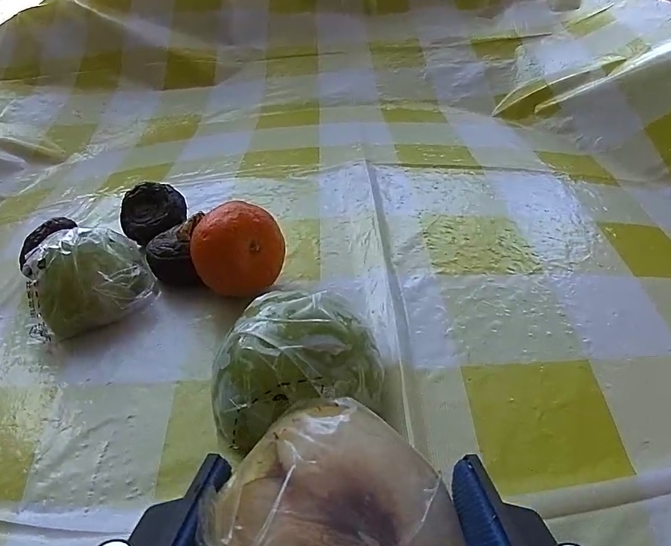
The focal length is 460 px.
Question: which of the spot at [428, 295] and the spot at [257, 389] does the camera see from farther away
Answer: the spot at [428, 295]

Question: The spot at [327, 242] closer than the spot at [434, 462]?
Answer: no

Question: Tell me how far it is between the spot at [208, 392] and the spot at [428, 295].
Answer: 4.1 in

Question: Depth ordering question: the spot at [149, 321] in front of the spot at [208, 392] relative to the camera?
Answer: no

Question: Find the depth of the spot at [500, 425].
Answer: 5.9 in

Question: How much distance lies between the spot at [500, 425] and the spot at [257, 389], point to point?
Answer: 3.3 in

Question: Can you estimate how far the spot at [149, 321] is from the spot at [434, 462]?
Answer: 5.5 in

